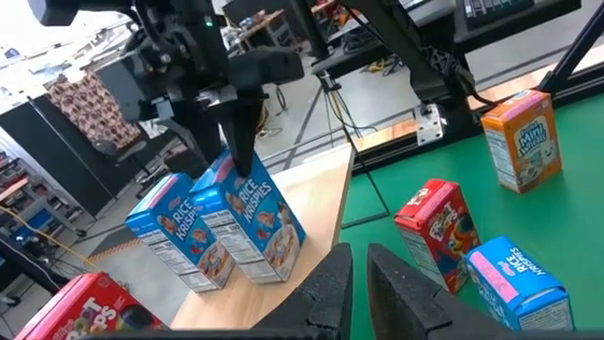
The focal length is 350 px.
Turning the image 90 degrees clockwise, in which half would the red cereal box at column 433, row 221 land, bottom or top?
bottom

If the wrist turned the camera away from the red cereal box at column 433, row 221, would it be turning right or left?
left

